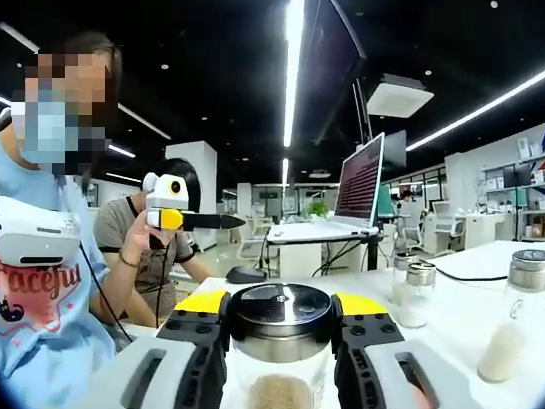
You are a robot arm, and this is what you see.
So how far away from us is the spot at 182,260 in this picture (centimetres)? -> about 67.1 centimetres
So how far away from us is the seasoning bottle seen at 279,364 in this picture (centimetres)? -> about 7.6 centimetres
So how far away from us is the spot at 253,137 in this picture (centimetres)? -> about 457.3 centimetres
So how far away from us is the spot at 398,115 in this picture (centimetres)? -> about 292.2 centimetres
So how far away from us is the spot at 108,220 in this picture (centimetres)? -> about 44.0 centimetres
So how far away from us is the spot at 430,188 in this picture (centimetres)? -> about 450.4 centimetres
